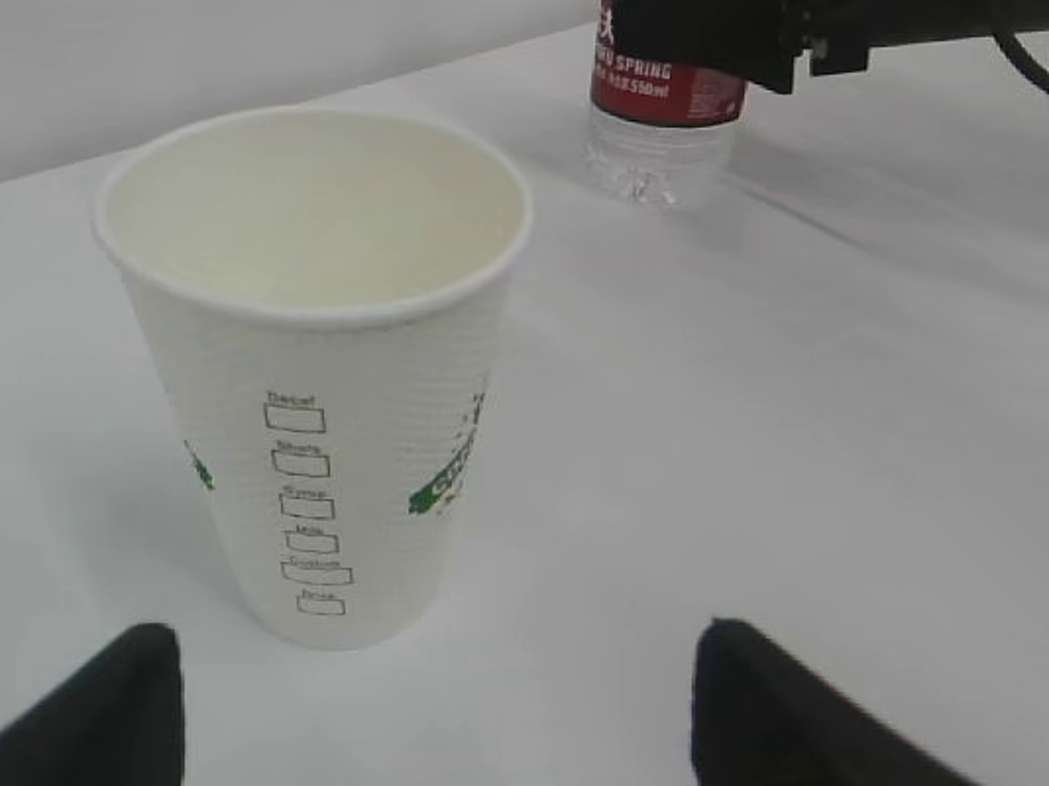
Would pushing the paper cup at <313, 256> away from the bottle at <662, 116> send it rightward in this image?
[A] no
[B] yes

A

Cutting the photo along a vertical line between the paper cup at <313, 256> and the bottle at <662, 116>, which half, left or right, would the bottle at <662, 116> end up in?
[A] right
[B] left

A

